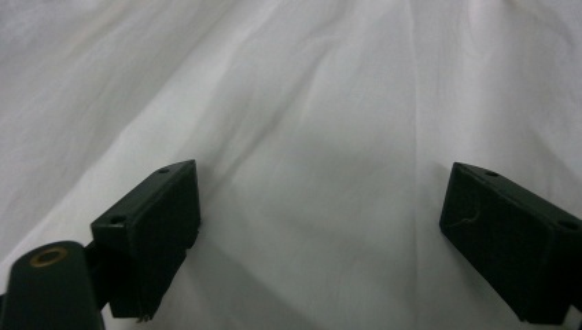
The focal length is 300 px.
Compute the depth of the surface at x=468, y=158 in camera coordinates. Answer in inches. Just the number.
5

